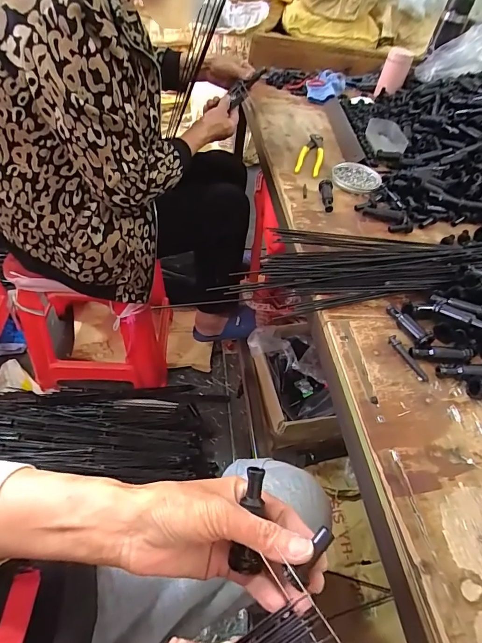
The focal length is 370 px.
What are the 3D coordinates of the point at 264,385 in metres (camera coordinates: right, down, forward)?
(0.064, 0.177, 1.025)

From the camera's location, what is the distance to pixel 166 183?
2.337 ft

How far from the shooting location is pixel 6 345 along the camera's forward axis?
46.33 inches

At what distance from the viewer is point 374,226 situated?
0.608m

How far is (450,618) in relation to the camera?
27.7cm

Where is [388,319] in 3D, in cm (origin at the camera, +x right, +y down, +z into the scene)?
(18.8, -0.3, 47.5)

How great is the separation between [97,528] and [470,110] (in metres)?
0.938

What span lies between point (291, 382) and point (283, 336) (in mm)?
166

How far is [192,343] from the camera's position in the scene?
128.8 cm

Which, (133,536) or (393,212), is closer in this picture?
(133,536)

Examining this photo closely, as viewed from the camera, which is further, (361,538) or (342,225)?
(361,538)

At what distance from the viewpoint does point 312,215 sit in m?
0.606

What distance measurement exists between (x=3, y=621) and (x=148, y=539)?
0.175 m

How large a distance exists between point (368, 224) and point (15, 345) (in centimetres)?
111.9

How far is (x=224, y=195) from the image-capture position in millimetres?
927

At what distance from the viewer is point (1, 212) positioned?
0.701 meters

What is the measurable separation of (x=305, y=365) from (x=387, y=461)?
2.288ft

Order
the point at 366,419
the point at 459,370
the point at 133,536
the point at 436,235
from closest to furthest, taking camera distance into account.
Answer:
the point at 133,536 → the point at 366,419 → the point at 459,370 → the point at 436,235

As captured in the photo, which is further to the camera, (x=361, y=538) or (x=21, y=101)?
(x=361, y=538)

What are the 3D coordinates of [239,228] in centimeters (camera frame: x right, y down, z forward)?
(-0.5, -25.7, 102.8)

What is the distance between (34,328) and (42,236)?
1.321ft

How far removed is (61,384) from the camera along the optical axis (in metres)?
1.092

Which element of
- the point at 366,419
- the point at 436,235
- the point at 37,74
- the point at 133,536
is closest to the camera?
the point at 133,536
